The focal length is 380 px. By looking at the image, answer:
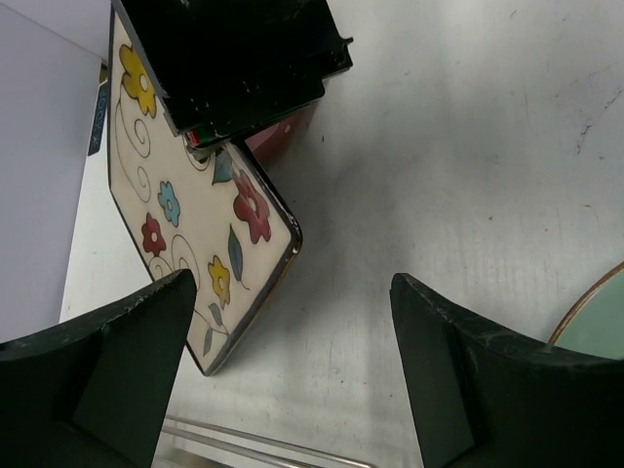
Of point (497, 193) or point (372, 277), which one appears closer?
point (497, 193)

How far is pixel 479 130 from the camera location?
0.222 meters

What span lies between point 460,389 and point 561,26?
0.724 feet

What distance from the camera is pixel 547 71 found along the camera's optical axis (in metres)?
0.206

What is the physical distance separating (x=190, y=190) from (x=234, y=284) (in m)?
0.069

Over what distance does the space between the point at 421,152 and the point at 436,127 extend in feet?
0.058

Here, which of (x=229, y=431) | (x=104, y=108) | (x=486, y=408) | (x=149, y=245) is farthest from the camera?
(x=104, y=108)

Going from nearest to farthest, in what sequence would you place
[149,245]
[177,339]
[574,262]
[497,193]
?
[177,339] < [574,262] < [497,193] < [149,245]

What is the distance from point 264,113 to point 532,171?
0.487ft

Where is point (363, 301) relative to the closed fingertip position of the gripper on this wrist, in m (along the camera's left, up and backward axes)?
(-0.043, -0.024, -0.096)

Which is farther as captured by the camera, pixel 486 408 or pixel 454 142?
pixel 454 142

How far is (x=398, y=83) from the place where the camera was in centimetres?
26.0

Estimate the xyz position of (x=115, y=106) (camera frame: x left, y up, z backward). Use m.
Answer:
(0.151, 0.104, -0.303)

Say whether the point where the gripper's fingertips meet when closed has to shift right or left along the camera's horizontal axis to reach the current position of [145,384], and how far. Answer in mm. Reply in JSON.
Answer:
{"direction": "left", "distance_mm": 39}

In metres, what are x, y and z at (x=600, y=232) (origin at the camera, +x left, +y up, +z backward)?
(-0.140, 0.002, -0.180)

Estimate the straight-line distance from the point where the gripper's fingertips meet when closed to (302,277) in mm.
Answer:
128

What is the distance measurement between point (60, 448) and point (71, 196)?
532mm

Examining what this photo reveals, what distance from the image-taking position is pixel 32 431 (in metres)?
0.065

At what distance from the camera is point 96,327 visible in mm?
88

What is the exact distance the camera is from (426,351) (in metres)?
0.105

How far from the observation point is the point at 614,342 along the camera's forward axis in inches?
6.35

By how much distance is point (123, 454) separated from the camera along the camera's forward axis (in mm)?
94

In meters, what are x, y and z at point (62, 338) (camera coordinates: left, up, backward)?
(0.051, -0.021, -0.081)

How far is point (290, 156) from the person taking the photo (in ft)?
1.003

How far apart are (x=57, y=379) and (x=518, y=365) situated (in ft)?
0.261

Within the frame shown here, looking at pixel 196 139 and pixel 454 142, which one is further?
pixel 454 142

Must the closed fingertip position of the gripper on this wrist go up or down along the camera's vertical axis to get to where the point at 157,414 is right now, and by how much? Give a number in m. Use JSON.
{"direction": "down", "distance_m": 0.037}
